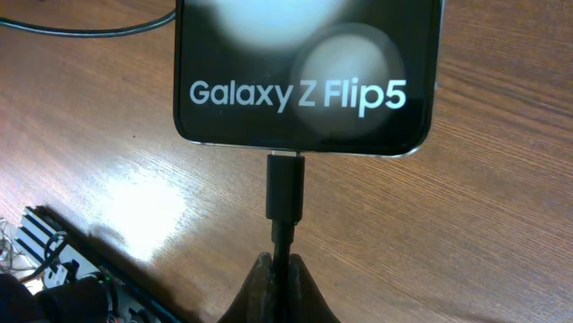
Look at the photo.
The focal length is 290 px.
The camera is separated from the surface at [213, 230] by 33.2 centimetres.
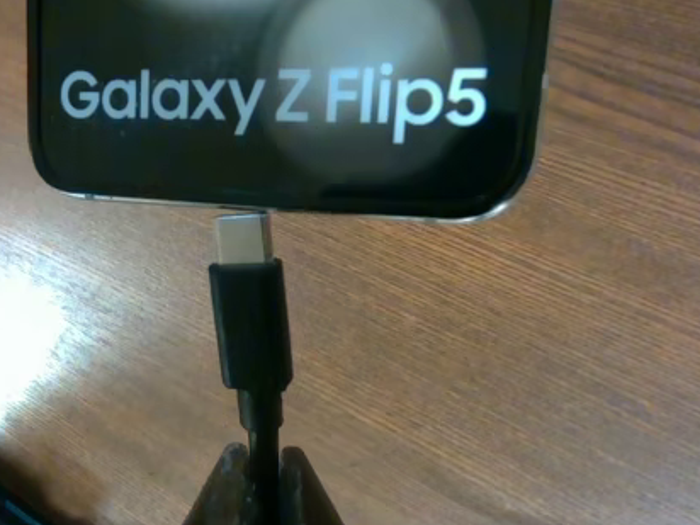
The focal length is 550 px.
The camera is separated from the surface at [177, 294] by 30.7 centimetres.
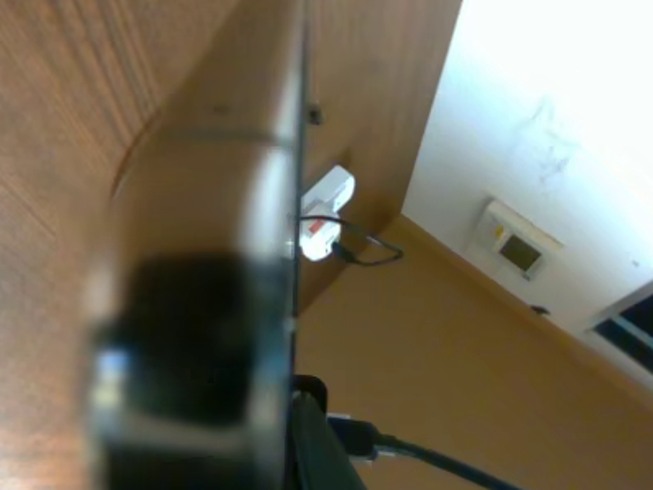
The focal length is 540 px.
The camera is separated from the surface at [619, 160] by 62.6 centimetres.
